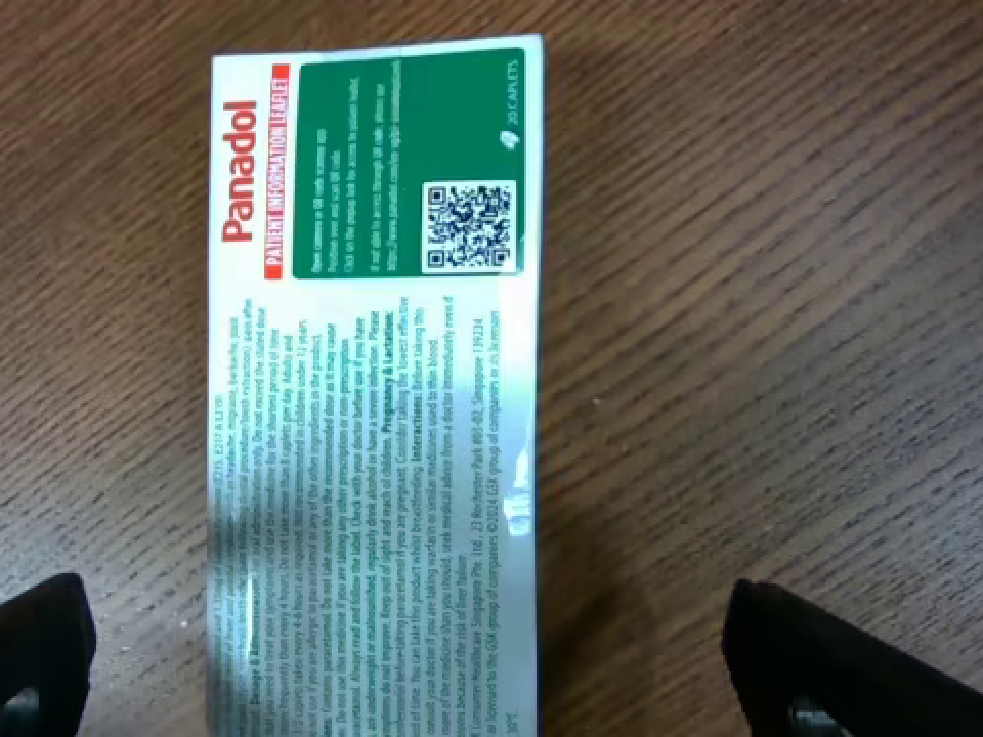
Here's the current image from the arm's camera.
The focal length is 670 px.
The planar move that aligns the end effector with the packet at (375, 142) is 0.7 cm left and 6.0 cm up.
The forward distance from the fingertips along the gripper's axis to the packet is 3.2 cm.
